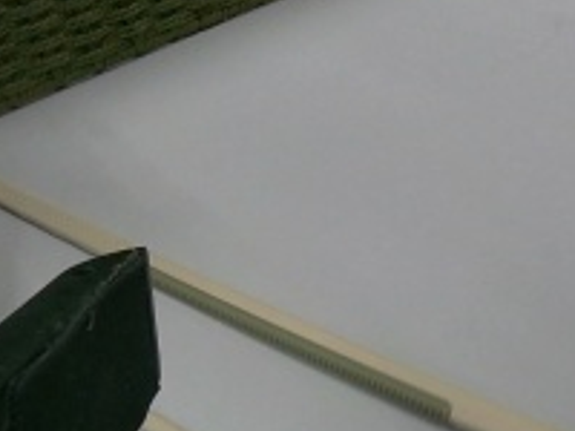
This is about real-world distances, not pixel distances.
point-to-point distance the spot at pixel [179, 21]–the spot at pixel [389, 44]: 139 mm
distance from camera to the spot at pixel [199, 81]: 389 mm
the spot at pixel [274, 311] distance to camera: 245 mm
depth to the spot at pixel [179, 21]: 425 mm
